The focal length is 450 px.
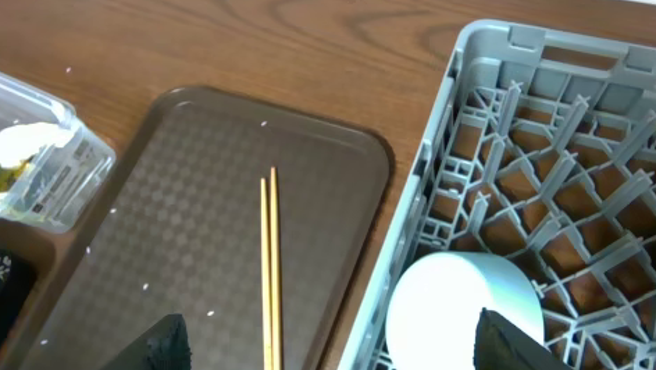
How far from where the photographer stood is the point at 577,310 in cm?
37.1

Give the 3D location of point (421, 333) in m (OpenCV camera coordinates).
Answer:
(0.066, 0.104, 0.316)

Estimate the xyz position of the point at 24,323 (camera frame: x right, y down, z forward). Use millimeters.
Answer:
(-318, 145, 474)

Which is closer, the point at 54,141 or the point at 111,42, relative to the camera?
the point at 54,141

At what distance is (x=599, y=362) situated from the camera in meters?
0.35

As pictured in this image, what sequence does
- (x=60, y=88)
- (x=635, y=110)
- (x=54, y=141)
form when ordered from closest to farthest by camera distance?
(x=635, y=110) → (x=54, y=141) → (x=60, y=88)

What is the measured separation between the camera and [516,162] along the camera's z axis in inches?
16.64

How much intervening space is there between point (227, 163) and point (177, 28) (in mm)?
230

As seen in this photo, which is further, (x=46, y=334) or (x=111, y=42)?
(x=111, y=42)

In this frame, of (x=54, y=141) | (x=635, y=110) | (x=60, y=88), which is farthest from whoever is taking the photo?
(x=60, y=88)

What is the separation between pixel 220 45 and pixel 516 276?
45.0cm

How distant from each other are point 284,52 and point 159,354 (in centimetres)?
51.1

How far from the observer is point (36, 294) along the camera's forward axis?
1.599 feet

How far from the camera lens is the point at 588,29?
19.16 inches

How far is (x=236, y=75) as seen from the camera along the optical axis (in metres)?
0.55

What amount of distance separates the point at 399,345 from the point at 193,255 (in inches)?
9.52

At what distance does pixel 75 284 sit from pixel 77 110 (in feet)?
0.76

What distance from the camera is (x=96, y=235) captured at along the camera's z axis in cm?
50.0

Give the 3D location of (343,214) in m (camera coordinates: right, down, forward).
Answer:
(0.016, 0.030, 0.454)

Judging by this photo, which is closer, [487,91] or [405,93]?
[487,91]

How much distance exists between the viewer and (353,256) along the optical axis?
43.2 centimetres

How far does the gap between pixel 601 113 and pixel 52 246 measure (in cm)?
59.4

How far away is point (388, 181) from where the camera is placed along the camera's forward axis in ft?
1.51
